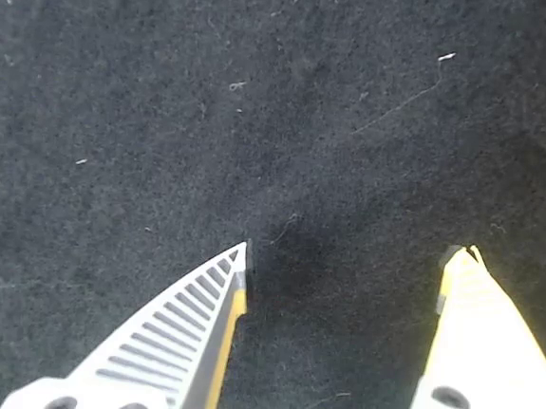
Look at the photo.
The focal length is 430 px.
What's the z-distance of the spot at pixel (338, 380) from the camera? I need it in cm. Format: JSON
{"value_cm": 14.3}
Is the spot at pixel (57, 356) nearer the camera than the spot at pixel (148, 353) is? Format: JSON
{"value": false}
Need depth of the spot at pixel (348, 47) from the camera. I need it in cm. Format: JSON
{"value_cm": 13.5}
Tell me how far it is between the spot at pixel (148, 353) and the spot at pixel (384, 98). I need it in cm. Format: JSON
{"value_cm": 10.0}
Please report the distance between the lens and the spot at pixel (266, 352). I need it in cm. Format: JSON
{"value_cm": 14.3}
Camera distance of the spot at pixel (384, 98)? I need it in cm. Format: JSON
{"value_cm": 13.6}
